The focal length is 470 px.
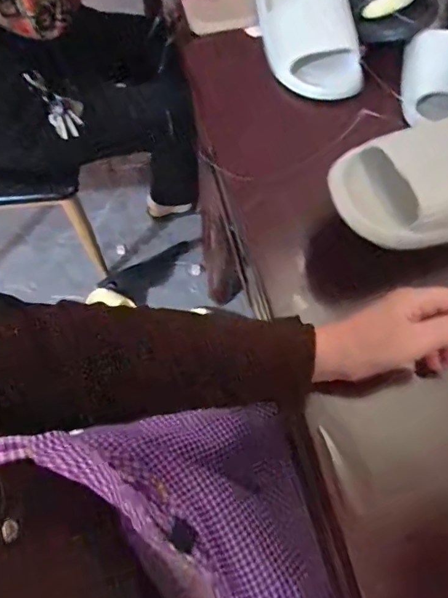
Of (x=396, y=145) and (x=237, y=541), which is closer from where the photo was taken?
(x=396, y=145)

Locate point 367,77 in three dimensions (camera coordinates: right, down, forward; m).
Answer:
(0.183, -0.283, 0.571)

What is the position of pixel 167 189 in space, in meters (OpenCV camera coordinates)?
(-0.188, -0.367, 1.522)

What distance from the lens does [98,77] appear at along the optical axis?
82.3 cm

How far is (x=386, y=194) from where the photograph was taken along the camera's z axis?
40.1cm

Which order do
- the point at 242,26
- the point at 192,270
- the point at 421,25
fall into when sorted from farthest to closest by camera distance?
the point at 192,270
the point at 242,26
the point at 421,25

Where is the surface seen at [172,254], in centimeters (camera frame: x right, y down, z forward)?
(-14.5, -13.1, 131.4)

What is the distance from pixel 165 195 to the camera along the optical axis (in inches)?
61.09

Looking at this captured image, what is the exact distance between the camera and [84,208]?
133.8 centimetres

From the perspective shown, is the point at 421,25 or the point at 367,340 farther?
the point at 421,25

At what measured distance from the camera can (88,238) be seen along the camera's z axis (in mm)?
1359

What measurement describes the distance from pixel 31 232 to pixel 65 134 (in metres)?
0.475

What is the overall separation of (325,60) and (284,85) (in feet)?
0.190

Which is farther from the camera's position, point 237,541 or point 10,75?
point 10,75

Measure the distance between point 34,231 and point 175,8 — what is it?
79.1 cm

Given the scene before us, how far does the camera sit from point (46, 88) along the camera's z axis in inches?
32.15

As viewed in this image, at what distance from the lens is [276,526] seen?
1.853 feet

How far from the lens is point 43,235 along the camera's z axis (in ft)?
4.227

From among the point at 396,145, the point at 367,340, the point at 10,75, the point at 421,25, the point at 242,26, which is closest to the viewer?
the point at 367,340

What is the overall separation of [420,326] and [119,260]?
1107 mm

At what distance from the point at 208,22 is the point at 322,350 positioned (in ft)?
1.708

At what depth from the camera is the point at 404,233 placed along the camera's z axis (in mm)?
400

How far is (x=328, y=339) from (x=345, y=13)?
1.387 ft
